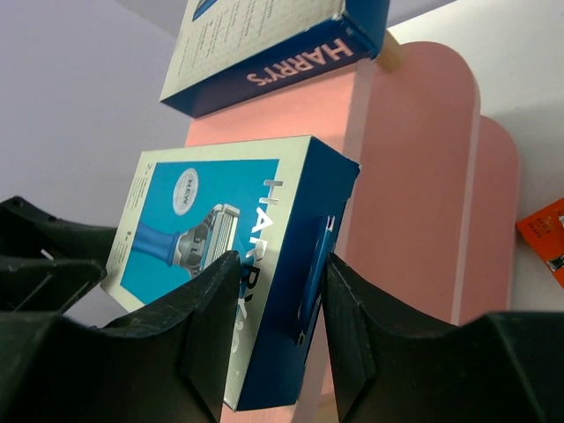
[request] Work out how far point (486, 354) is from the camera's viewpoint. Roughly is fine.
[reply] 33 mm
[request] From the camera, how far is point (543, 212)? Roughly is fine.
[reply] 382 mm
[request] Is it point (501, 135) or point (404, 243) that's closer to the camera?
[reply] point (404, 243)
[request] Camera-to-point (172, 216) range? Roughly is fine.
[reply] 210 mm
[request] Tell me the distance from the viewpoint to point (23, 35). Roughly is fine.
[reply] 633 mm
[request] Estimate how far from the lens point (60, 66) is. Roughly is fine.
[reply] 673 mm
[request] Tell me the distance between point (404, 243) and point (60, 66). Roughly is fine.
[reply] 723 mm
